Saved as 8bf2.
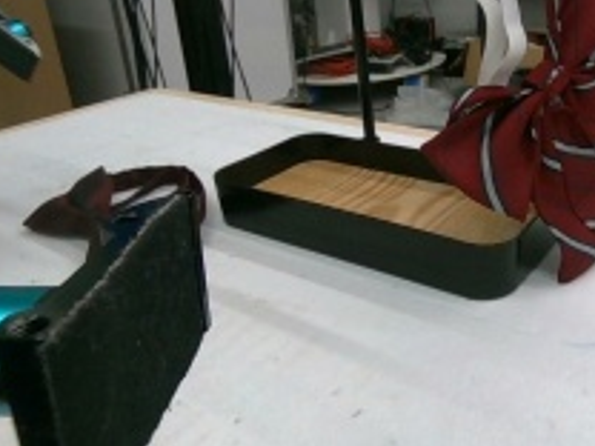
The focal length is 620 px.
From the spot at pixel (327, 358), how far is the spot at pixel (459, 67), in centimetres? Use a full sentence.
distance from the spot at pixel (327, 358) to the spot at pixel (459, 67) is roughly 300.8 centimetres
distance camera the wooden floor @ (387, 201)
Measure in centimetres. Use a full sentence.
Looking through the camera, the wooden floor @ (387, 201) is about 37.5 centimetres away.
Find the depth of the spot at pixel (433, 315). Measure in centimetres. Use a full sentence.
The spot at pixel (433, 315) sits 28.1 centimetres from the camera.
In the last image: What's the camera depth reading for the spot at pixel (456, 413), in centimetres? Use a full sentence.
Relative to the camera, the spot at pixel (456, 413) sits at a depth of 22.5 centimetres.
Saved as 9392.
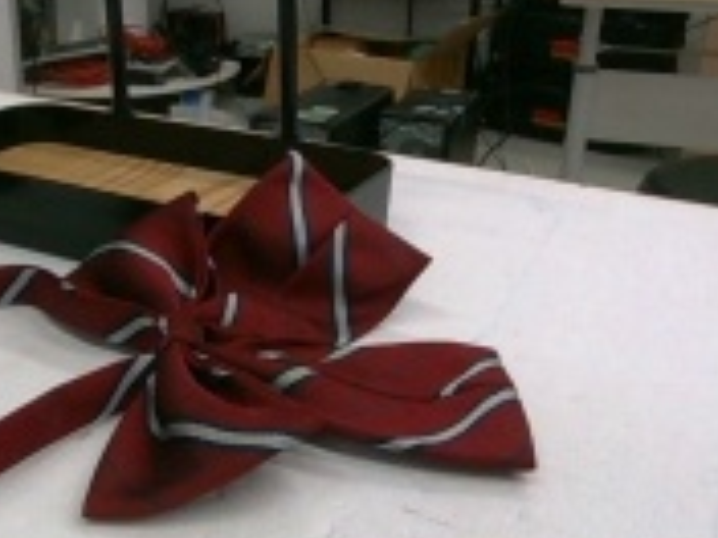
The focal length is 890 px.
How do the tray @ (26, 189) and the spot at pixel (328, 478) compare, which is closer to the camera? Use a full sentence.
Between the tray @ (26, 189) and the spot at pixel (328, 478), the one more in the foreground is the spot at pixel (328, 478).
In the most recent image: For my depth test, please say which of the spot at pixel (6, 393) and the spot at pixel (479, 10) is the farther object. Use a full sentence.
Comparing the spot at pixel (6, 393) with the spot at pixel (479, 10), the object at greater depth is the spot at pixel (479, 10).
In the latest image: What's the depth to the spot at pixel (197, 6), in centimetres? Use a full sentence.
The distance between the lens and the spot at pixel (197, 6) is 337.8 centimetres.
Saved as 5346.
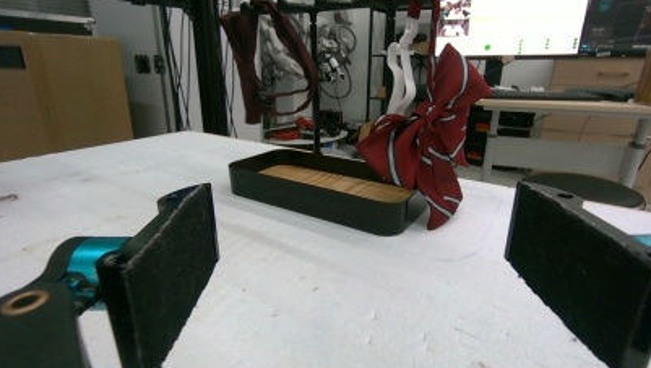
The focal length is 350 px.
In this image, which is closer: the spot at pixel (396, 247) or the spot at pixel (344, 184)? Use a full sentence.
In the comparison between the spot at pixel (396, 247) and the spot at pixel (344, 184), the closer to the camera is the spot at pixel (396, 247).
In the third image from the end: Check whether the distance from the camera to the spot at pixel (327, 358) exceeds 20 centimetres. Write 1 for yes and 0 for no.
1
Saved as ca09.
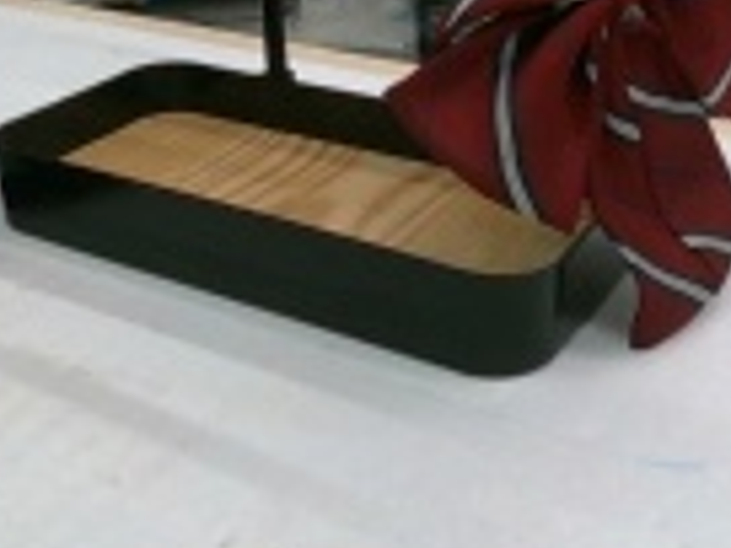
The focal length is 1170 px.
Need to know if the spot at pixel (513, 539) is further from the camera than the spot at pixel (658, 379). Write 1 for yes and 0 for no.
0
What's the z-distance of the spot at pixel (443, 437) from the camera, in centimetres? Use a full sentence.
The camera is separated from the spot at pixel (443, 437) by 28.4 centimetres.
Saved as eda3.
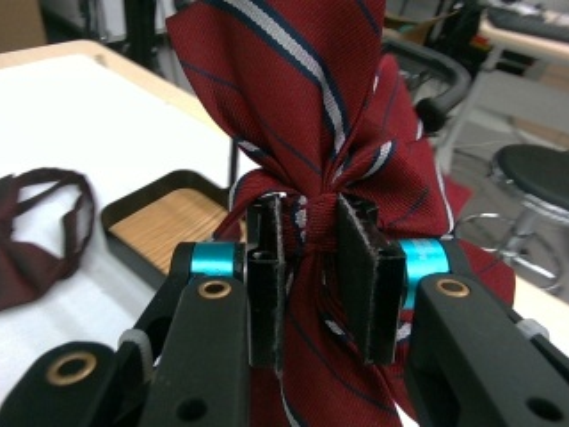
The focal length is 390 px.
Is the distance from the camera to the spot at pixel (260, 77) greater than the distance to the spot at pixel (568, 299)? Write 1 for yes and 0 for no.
0
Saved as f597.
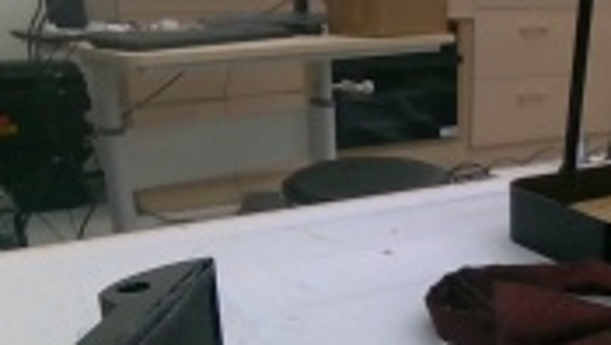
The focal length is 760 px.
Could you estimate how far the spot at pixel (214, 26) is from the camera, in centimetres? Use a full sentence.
The range from the camera to the spot at pixel (214, 26) is 180.4 centimetres.
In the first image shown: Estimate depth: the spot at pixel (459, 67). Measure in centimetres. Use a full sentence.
The depth at the spot at pixel (459, 67) is 303.7 centimetres.
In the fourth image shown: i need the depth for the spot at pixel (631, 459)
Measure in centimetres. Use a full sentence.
Along the camera's viewing axis, the spot at pixel (631, 459) is 27.7 centimetres out.
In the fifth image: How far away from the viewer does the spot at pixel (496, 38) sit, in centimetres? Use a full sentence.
In camera coordinates, the spot at pixel (496, 38) has a depth of 108.8 centimetres.
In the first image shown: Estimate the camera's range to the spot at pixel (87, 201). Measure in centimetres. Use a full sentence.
The spot at pixel (87, 201) is at a depth of 40.4 centimetres.
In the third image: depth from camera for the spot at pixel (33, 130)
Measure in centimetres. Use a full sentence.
The spot at pixel (33, 130) lies at roughly 156.9 centimetres from the camera.
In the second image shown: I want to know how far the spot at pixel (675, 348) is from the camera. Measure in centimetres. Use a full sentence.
From the lens, the spot at pixel (675, 348) is about 28.7 centimetres away.
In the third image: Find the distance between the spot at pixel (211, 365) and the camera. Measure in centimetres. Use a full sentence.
Along the camera's viewing axis, the spot at pixel (211, 365) is 16.4 centimetres out.
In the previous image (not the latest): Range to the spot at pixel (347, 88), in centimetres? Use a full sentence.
The camera sees the spot at pixel (347, 88) at a depth of 9.1 centimetres.
